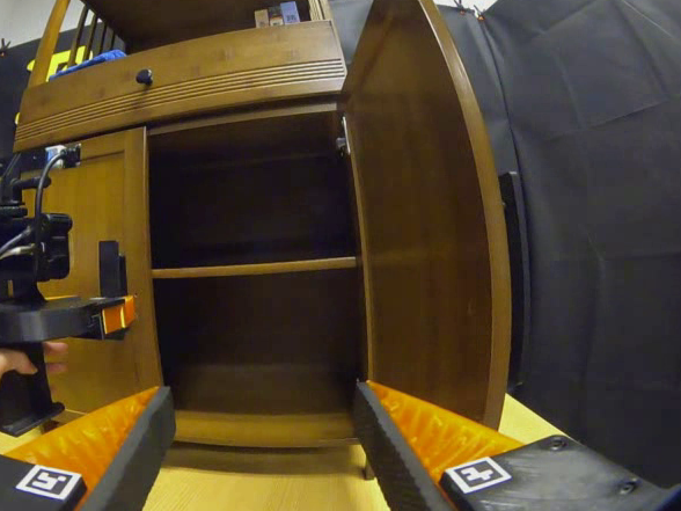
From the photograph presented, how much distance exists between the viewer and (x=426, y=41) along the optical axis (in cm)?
18.1

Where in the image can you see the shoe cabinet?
(209,261)

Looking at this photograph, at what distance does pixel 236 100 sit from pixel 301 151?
0.765 ft

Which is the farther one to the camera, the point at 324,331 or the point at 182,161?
the point at 324,331

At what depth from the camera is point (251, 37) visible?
45.3 cm

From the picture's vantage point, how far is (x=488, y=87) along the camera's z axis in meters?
1.101

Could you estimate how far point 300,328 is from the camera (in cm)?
81.5

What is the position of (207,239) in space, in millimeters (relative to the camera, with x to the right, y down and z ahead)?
(-288, -38, 771)

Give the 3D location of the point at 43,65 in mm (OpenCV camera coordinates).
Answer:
(-559, -421, 457)

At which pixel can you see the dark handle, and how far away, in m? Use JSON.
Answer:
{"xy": [110, 267], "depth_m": 0.404}

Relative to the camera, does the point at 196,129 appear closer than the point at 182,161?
Yes

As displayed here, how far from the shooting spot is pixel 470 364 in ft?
0.612

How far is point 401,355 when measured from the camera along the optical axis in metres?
0.317

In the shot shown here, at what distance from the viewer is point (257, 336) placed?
31.67 inches

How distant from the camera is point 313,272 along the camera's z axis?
0.819 m

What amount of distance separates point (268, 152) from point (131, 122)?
272 mm

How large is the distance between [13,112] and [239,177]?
3.101ft

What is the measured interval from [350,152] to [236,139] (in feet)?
0.714

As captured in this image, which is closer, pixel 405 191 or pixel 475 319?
pixel 475 319
